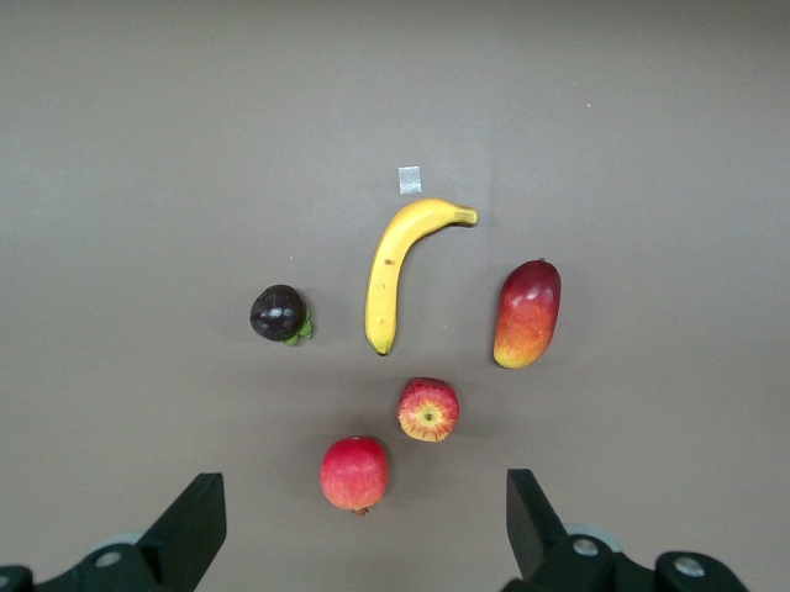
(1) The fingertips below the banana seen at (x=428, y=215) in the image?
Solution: yes
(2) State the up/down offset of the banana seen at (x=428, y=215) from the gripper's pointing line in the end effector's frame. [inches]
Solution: up 4.9 in
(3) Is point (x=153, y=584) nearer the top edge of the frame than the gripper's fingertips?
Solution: no
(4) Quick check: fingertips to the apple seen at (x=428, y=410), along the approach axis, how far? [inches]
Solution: 13.1 in
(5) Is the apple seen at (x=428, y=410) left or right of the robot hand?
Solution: right
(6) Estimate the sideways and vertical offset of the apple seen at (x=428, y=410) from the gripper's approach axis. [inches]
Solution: right 1.6 in; down 3.2 in
